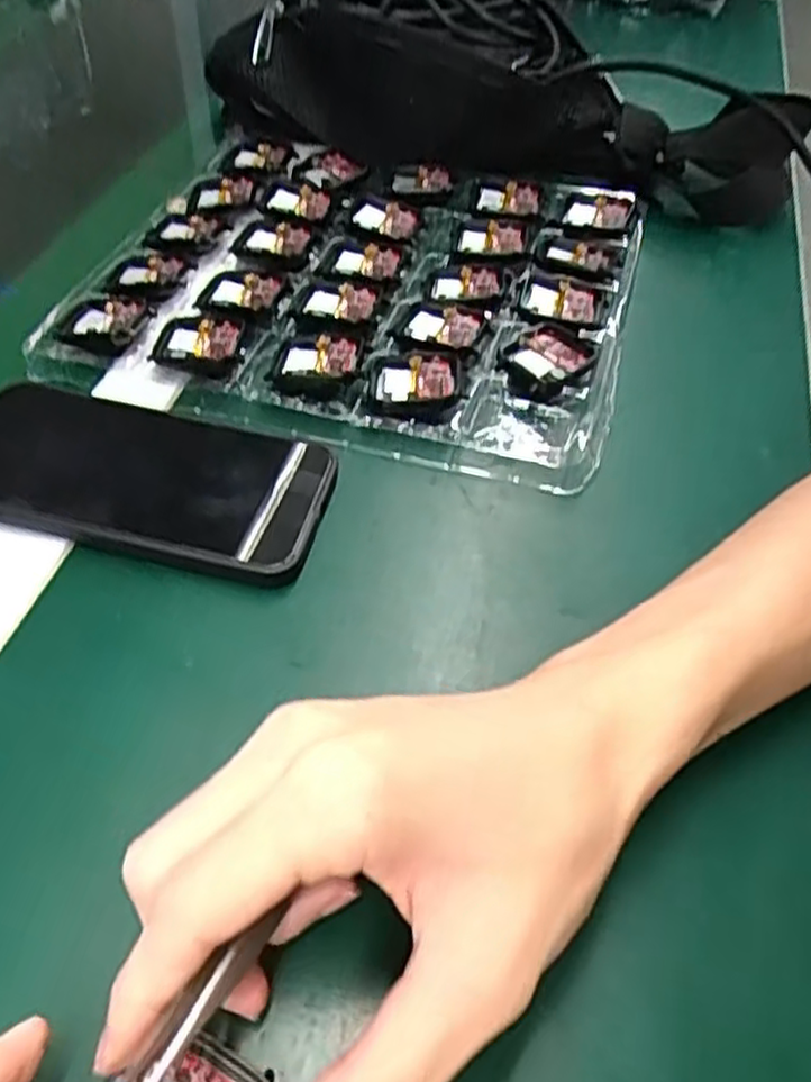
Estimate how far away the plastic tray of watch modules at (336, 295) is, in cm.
47.4
